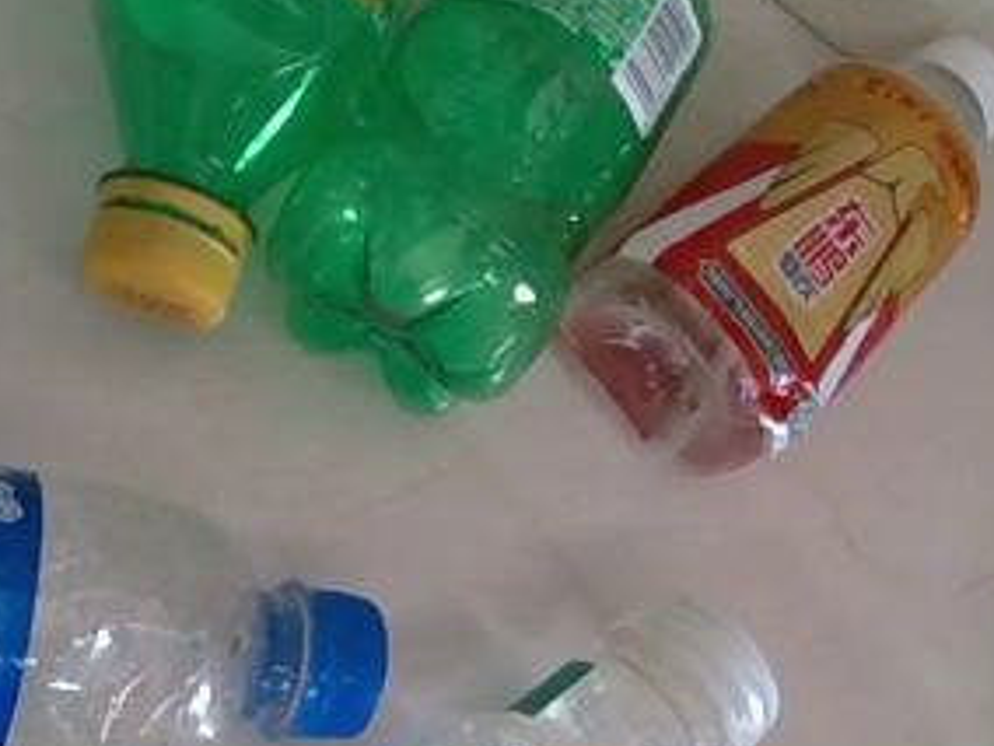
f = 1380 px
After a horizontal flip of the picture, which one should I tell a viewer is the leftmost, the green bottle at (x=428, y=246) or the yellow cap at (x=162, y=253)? the green bottle
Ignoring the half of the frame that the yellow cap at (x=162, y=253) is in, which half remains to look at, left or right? right
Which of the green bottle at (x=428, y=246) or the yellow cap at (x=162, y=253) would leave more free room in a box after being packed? the yellow cap
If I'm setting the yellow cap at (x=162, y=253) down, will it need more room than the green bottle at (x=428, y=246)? no
